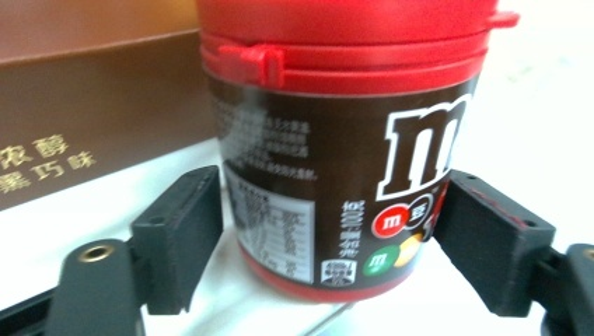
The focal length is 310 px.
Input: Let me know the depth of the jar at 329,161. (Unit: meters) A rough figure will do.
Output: 0.05 meters.
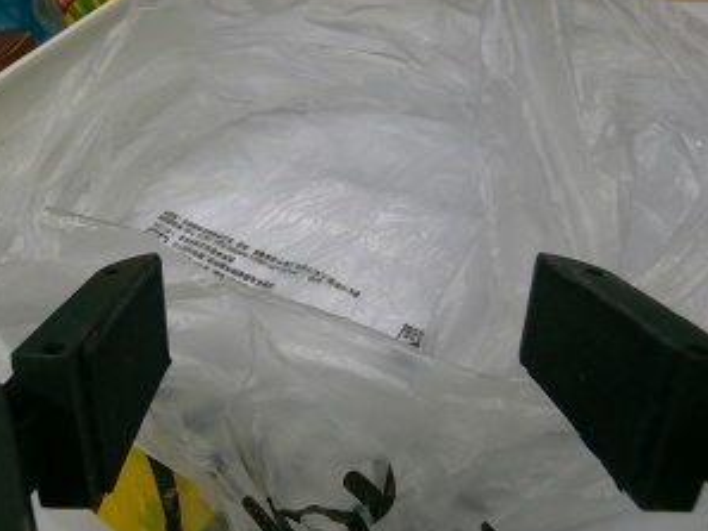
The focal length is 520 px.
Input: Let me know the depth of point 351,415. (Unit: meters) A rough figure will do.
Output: 0.13 meters.
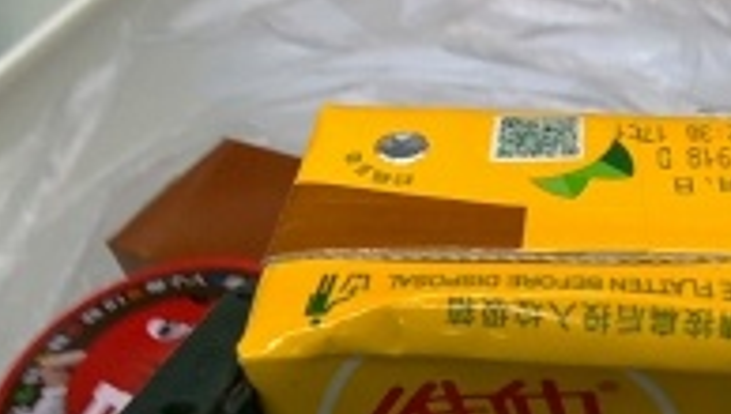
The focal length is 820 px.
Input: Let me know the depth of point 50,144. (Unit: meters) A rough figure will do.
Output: 0.22 meters.
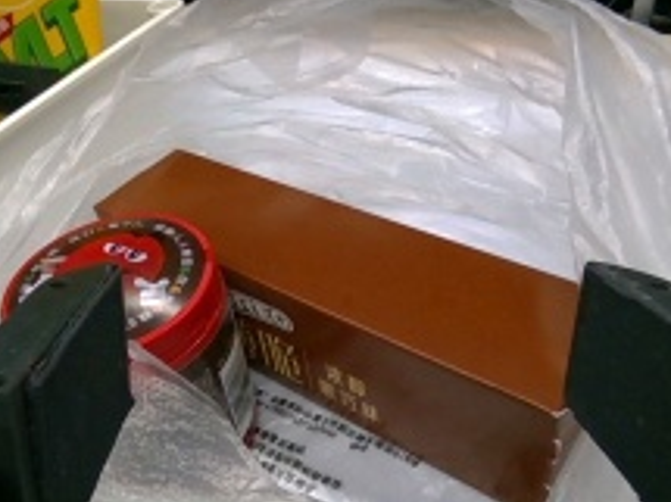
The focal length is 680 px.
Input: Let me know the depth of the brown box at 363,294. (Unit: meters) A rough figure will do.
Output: 0.21 meters.
